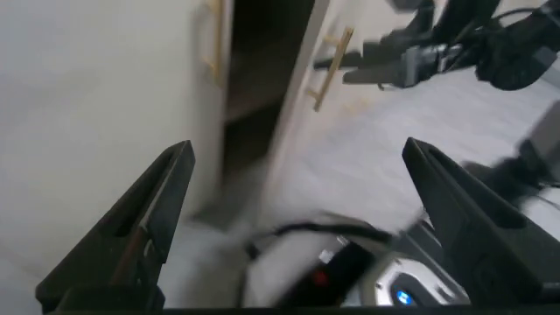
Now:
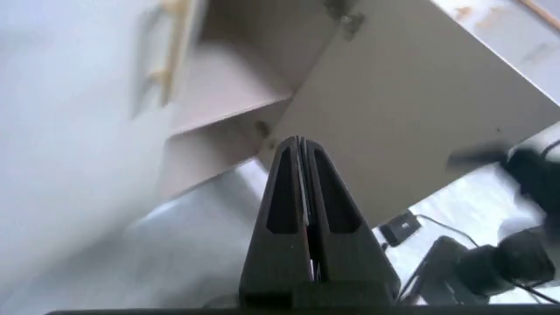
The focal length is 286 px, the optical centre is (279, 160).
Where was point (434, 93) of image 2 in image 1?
hidden
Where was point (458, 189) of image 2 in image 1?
hidden
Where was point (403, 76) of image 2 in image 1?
hidden
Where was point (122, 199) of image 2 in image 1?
[193, 181]
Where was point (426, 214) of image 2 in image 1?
hidden
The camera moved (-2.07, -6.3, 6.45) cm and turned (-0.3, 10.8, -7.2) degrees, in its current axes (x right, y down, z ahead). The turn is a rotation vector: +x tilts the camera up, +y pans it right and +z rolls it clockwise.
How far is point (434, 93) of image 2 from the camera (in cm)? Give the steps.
In image 1: hidden, so can't triangulate
Estimated depth ≈ 54.6 cm
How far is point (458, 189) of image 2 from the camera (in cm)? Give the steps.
In image 1: hidden, so can't triangulate
Estimated depth ≈ 159.7 cm
